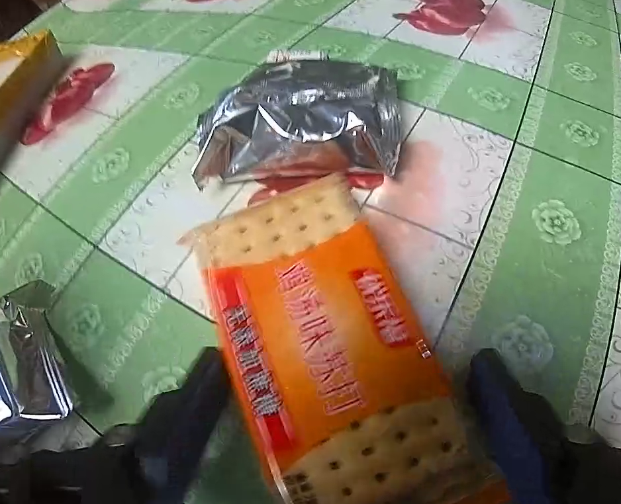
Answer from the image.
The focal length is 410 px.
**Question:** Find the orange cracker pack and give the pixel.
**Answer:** (x=357, y=374)

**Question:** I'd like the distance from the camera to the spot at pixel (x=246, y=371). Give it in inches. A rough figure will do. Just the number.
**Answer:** 4

